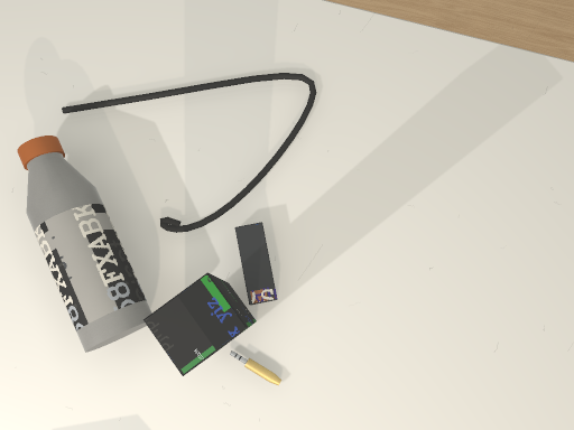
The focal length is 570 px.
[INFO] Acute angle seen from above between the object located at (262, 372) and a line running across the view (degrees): 31°
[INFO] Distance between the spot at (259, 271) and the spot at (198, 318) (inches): 5 in
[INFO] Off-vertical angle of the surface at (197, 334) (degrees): 90°
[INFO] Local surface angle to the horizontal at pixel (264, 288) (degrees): 0°
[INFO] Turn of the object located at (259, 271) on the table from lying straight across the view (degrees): 79°
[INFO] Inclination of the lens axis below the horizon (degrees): 81°
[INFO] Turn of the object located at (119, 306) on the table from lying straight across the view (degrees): 64°
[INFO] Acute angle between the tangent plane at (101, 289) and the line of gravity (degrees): 74°
